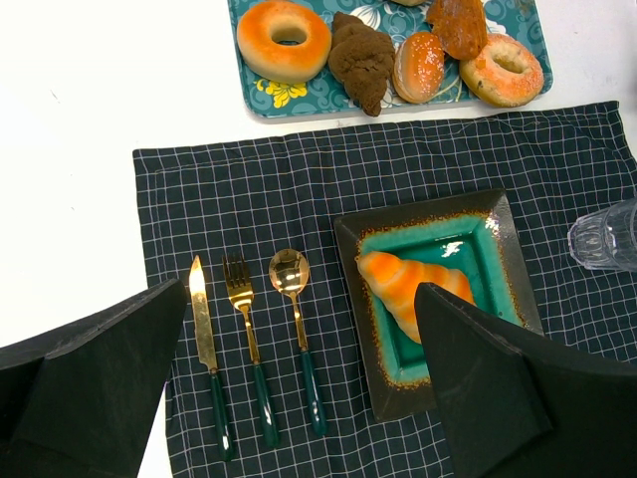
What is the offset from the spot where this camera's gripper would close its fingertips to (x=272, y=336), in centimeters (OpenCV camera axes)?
(-3.6, 7.3, 23.5)

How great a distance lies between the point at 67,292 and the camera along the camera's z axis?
0.361 meters

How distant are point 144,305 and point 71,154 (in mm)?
341

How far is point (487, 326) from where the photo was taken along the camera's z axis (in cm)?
9.6

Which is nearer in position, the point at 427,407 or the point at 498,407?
the point at 498,407

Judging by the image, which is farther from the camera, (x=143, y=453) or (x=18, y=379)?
(x=143, y=453)

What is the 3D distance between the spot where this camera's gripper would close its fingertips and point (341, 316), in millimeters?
251

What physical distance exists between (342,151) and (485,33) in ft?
0.676

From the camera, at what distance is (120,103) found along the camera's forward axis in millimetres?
393

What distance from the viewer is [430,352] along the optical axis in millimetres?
131

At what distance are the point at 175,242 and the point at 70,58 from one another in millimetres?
219

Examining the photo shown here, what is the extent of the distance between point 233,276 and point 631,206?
40.0 cm

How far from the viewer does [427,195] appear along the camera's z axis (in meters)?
0.433

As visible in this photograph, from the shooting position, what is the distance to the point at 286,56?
38.7 centimetres

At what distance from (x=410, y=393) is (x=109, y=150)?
38.5 centimetres

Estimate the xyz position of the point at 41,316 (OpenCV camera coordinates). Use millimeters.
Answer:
(-252, 65, 355)

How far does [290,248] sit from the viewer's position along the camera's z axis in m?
0.398

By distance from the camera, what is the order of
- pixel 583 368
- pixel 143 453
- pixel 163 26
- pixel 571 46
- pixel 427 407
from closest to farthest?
1. pixel 583 368
2. pixel 143 453
3. pixel 427 407
4. pixel 163 26
5. pixel 571 46

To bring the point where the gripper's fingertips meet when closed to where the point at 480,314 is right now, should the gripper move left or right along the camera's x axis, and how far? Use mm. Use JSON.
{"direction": "right", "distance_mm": 51}

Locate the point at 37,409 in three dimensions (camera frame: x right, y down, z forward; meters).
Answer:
(-0.051, 0.030, 0.071)

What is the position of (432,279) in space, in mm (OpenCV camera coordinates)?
(112, 32, 368)

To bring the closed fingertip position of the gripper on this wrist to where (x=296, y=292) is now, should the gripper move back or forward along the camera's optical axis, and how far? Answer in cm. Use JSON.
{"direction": "forward", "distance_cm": 24.1}

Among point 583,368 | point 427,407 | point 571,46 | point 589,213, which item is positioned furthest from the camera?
point 571,46

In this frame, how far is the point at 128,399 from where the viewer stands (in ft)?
0.345

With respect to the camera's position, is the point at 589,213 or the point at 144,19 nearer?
the point at 144,19

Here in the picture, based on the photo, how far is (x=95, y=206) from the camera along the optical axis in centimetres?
37.6

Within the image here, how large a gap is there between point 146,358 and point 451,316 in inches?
3.57
